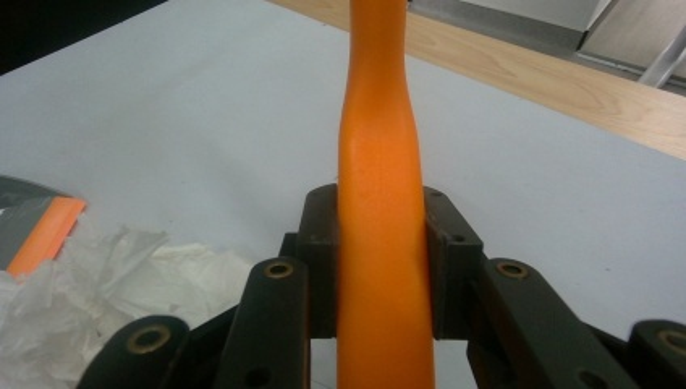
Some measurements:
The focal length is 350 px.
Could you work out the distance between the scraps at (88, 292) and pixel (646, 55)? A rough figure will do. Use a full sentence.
Pixel (646, 55) lies at a distance from the scraps at (88, 292) of about 73 inches.
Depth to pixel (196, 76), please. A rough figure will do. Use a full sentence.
The distance between the lens and pixel (196, 76) is 12 inches.
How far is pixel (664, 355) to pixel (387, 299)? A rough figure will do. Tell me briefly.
Straight-line distance, pixel (664, 355) to pixel (387, 299): 2 inches.
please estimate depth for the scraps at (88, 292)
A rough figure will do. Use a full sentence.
By my estimate, the scraps at (88, 292) are 5 inches from the camera.
